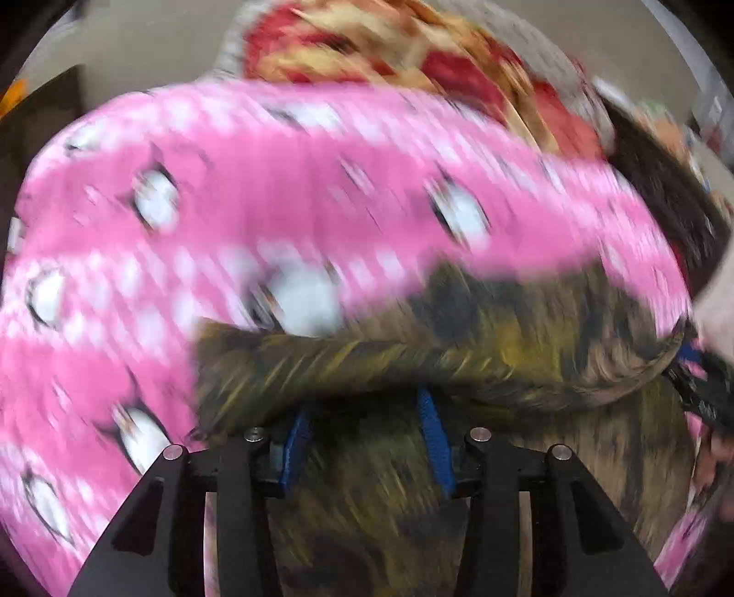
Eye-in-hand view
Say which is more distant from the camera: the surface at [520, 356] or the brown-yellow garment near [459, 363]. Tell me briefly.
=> Probably the surface at [520, 356].
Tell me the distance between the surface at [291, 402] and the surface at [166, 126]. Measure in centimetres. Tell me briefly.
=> Looks like 18.2 cm.
